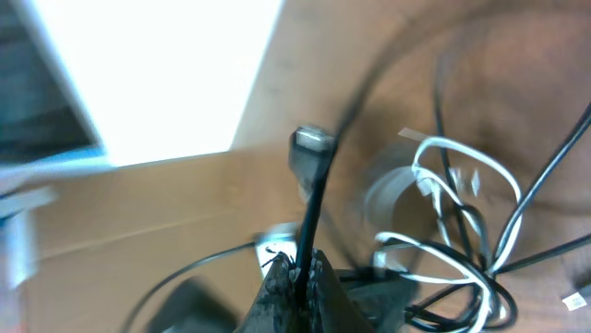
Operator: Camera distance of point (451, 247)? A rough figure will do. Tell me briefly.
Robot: 289 millimeters.
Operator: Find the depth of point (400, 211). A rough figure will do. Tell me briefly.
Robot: Estimated at 355 millimeters.
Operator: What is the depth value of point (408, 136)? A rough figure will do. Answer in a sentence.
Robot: That's 328 millimeters.
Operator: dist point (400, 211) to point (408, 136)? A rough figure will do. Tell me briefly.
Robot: ~90 millimeters
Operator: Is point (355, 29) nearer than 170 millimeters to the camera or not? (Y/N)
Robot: N.
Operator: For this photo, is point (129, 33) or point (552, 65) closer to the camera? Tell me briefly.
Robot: Point (552, 65), by the look of it.
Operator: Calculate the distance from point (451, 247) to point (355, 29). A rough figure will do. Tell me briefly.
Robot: roughly 283 millimeters
